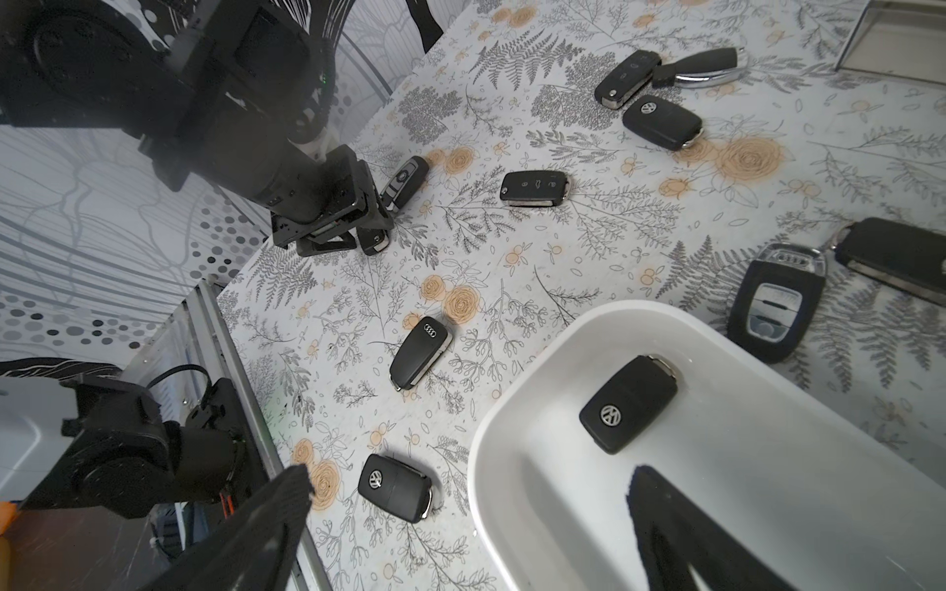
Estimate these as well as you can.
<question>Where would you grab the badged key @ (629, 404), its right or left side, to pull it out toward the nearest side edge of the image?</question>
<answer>right</answer>
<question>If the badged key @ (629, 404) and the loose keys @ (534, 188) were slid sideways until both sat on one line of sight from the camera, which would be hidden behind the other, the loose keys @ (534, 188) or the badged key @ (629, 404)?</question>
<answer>the loose keys</answer>
